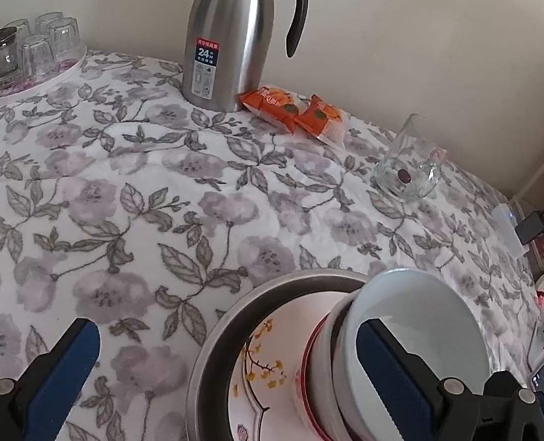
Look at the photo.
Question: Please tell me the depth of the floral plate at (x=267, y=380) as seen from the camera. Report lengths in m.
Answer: about 0.215 m

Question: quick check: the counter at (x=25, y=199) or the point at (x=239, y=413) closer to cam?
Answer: the point at (x=239, y=413)

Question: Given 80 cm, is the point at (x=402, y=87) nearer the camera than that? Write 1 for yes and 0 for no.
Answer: 1

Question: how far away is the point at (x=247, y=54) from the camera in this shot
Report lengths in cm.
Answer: about 39.4 cm

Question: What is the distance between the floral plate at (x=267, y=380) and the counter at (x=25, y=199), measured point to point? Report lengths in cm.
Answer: about 32.6 cm

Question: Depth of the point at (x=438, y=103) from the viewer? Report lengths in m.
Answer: about 0.530 m

